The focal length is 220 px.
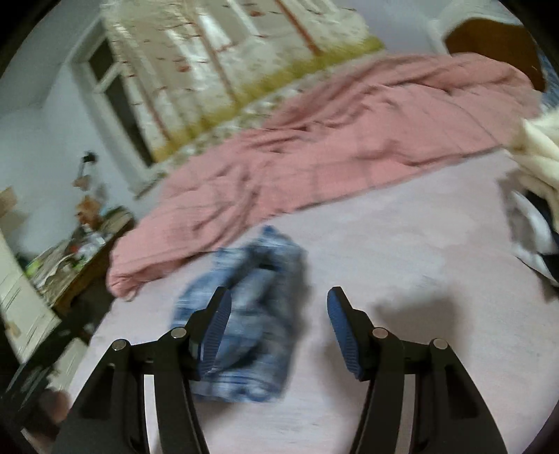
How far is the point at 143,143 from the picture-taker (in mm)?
1277

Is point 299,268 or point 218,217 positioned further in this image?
point 218,217

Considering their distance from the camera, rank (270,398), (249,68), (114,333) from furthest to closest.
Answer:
1. (249,68)
2. (114,333)
3. (270,398)

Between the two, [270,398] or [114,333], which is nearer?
[270,398]

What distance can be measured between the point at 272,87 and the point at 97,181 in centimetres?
151.5

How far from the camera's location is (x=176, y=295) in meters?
0.485

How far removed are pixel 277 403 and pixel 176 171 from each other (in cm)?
78.1

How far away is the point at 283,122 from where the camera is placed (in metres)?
0.626

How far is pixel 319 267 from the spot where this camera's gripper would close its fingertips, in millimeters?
199

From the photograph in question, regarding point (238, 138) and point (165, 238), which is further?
point (238, 138)

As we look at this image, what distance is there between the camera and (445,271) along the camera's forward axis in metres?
0.193

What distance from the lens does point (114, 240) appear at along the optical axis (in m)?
1.177

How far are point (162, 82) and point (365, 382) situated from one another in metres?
1.263

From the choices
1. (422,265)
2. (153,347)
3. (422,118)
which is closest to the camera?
(153,347)

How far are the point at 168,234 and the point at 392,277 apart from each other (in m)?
0.547

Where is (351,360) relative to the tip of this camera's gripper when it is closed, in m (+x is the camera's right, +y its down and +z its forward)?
(0.027, 0.011, -0.061)

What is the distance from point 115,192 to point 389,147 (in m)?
1.757

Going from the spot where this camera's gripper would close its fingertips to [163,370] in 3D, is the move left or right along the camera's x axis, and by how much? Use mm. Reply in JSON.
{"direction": "left", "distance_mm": 38}

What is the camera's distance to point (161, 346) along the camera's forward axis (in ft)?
0.208

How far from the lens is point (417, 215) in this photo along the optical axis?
282 mm

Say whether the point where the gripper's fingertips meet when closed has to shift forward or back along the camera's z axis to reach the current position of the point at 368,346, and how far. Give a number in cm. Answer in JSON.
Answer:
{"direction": "back", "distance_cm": 6.3}

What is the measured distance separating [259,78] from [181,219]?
736 mm

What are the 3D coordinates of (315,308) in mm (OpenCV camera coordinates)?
(47, 93, 263)

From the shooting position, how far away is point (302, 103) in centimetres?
56.7

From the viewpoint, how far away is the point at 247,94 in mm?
854

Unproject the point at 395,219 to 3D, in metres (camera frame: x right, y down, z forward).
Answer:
(0.185, -0.025, 0.305)

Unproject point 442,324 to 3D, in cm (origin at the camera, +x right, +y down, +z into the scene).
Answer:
(16.1, 8.8, 15.3)
